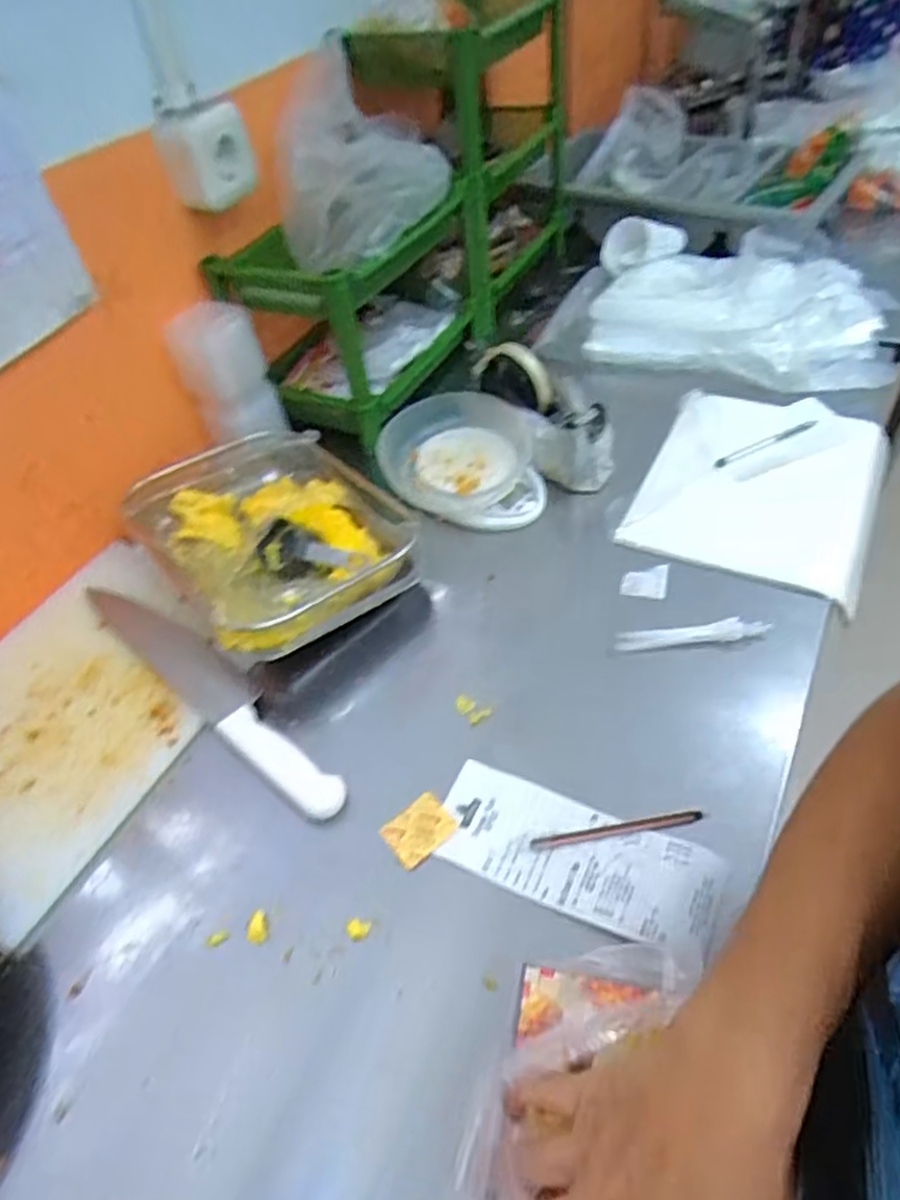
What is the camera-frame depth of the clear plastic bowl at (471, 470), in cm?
76.4
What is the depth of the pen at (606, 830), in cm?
51.8
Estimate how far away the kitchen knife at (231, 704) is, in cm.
63.4
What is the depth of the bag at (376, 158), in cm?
78.2
